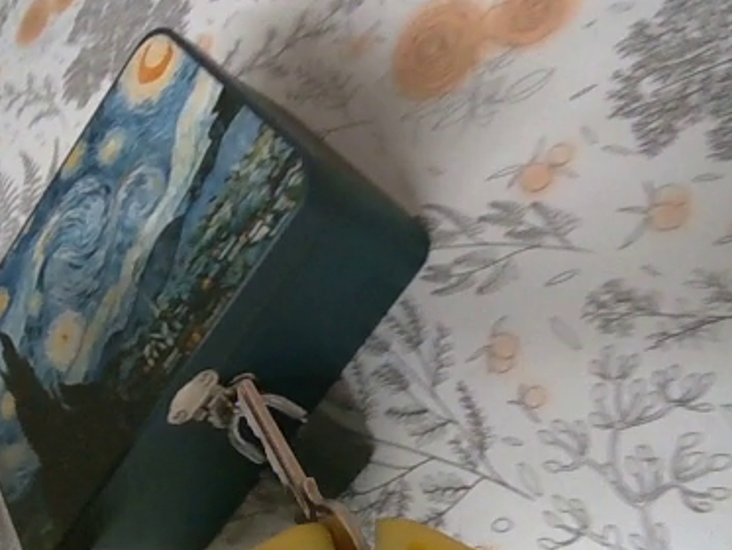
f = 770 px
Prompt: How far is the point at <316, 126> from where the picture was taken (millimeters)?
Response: The camera sees the point at <316, 126> at a depth of 341 millimeters.

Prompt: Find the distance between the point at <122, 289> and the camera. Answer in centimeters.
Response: The distance between the lens and the point at <122, 289> is 26.8 centimeters.

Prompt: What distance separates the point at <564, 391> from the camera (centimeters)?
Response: From where the picture was taken, the point at <564, 391> is about 24.4 centimeters away.

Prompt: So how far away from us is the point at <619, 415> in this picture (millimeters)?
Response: Measured from the camera, the point at <619, 415> is 233 millimeters away.

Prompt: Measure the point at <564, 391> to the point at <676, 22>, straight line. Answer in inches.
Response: The Euclidean distance from the point at <564, 391> to the point at <676, 22> measures 5.0 inches.

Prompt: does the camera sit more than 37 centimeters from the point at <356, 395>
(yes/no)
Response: No.

